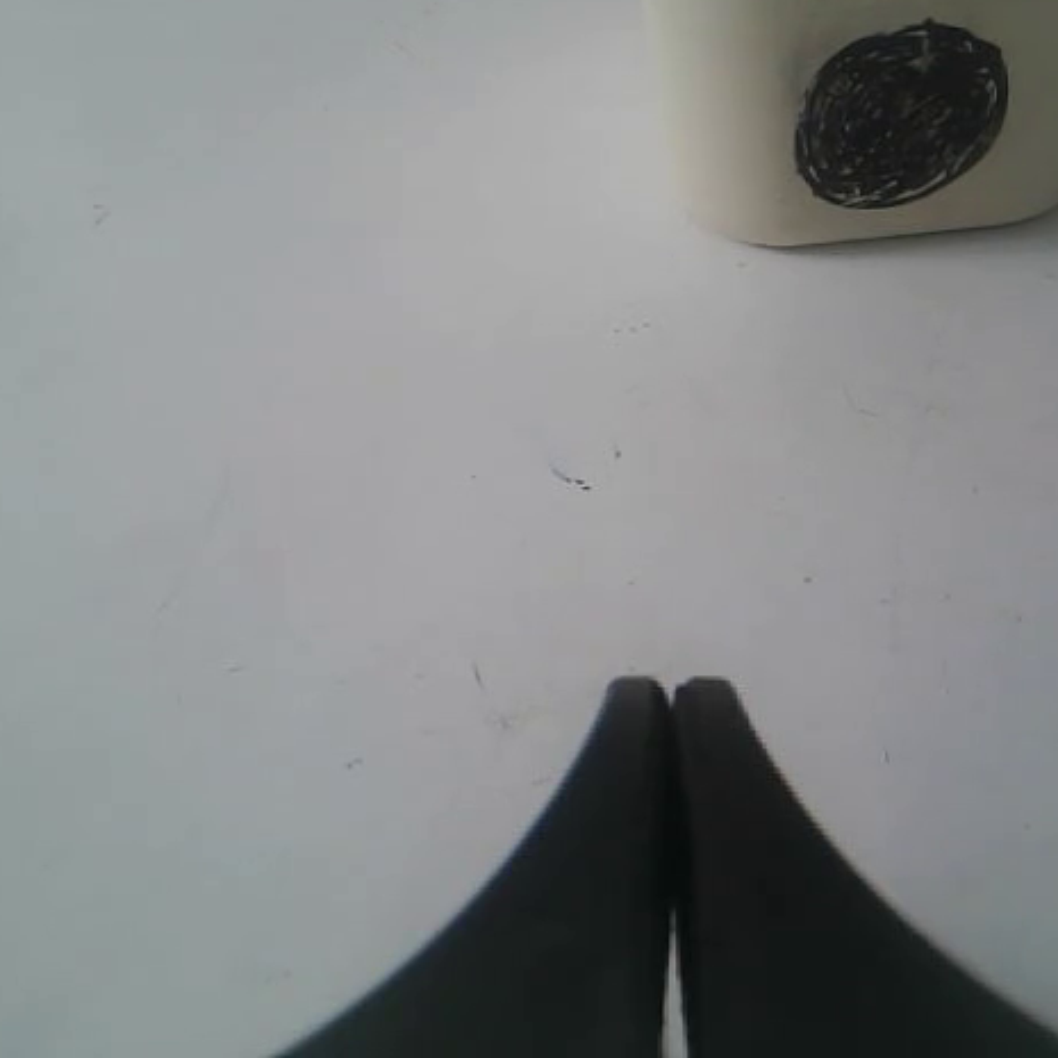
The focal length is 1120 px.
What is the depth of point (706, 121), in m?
0.37
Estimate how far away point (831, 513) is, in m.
0.30
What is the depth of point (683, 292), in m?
0.39
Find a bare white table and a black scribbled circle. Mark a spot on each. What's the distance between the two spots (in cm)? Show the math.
Bare white table: at (271, 422), depth: about 35.0 cm
Black scribbled circle: at (902, 117), depth: about 35.2 cm
Difference in the image plane: about 21.9 cm
Depth difference = 35.2 - 35.0 = 0.2 cm
Straight-line distance = sqrt(difference in the image plane^2 + depth difference^2) = sqrt(21.9^2 + 0.2^2) = 21.9 cm
